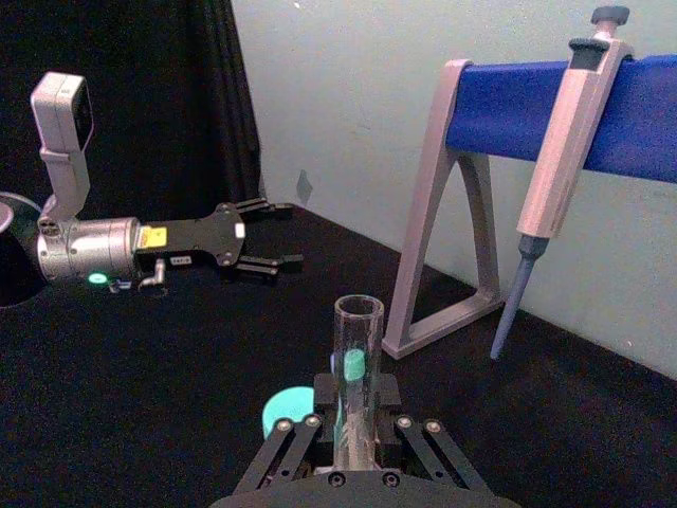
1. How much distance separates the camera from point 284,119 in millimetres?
860 millimeters
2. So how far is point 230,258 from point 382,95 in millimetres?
363 millimeters
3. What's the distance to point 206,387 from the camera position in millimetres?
399 millimeters
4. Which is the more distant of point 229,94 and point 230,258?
point 229,94
